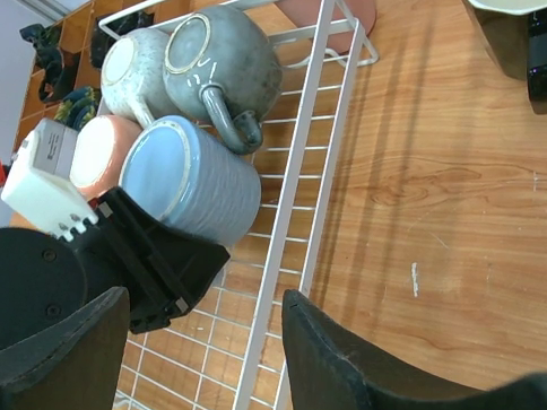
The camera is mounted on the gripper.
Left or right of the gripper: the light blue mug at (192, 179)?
The answer is left.

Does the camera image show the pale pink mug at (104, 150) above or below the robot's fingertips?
In the camera image, the pale pink mug at (104, 150) is above the robot's fingertips.

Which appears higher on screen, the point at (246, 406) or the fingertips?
The fingertips are higher in the image.

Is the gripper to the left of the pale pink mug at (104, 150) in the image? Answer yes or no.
No.

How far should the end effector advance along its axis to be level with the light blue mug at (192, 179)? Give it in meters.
The light blue mug at (192, 179): 0.165 m.

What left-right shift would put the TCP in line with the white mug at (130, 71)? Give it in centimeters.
Roughly 8.0 cm to the left for the white mug at (130, 71).

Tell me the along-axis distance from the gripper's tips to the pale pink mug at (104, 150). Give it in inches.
Around 9.5 in forward.

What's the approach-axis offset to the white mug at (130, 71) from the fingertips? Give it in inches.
The white mug at (130, 71) is 12.1 in ahead.

